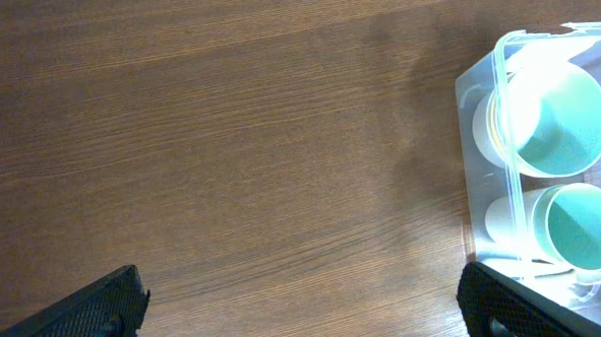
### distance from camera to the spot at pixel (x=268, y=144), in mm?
About 378mm

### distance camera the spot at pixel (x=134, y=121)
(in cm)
About 37.1cm

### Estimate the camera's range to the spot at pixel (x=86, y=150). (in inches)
About 14.4in

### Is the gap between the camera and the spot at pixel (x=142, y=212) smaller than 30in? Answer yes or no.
Yes

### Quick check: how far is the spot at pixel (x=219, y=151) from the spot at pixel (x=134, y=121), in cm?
About 10.0cm

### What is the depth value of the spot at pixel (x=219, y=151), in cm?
About 37.4cm

